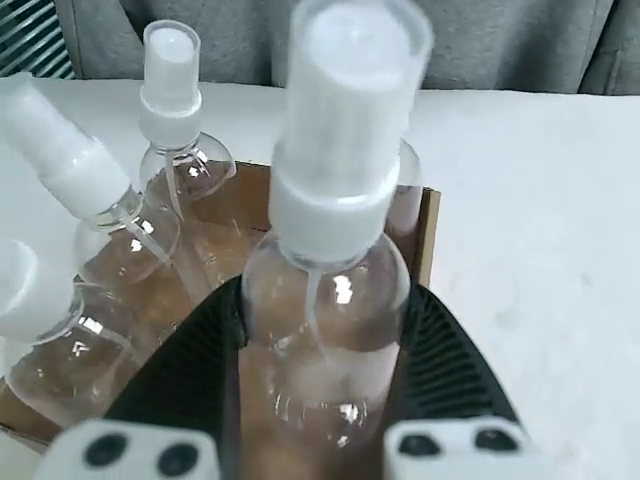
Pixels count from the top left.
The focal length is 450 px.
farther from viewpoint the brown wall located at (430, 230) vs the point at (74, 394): the brown wall located at (430, 230)
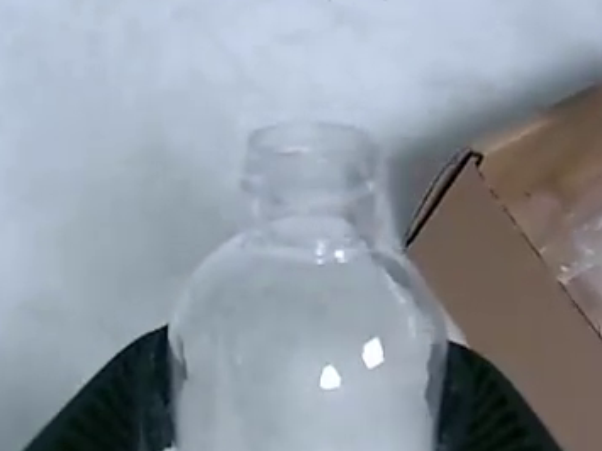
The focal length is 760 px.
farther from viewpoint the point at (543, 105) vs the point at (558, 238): the point at (543, 105)
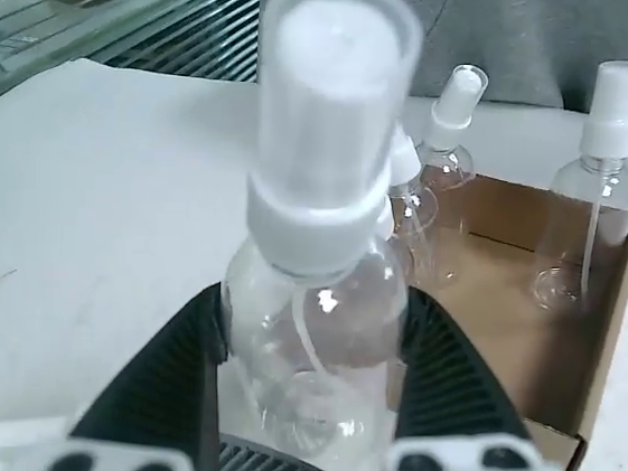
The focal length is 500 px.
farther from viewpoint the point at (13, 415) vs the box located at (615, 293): the point at (13, 415)
